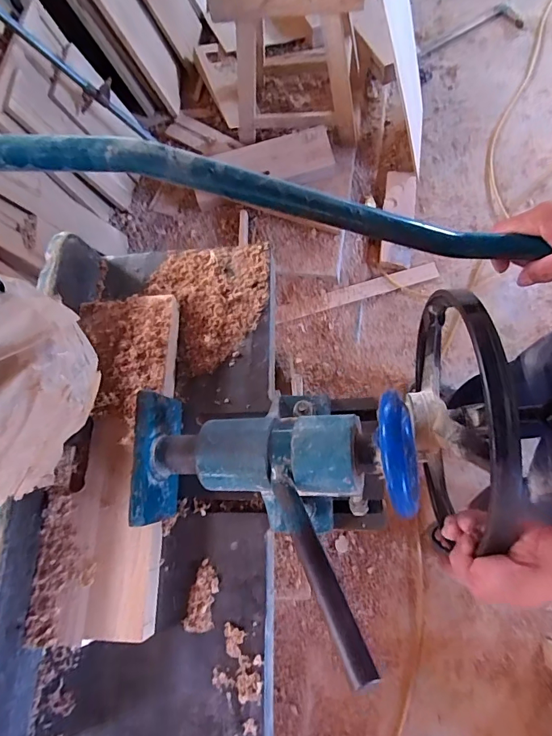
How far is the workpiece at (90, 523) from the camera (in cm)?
43.4
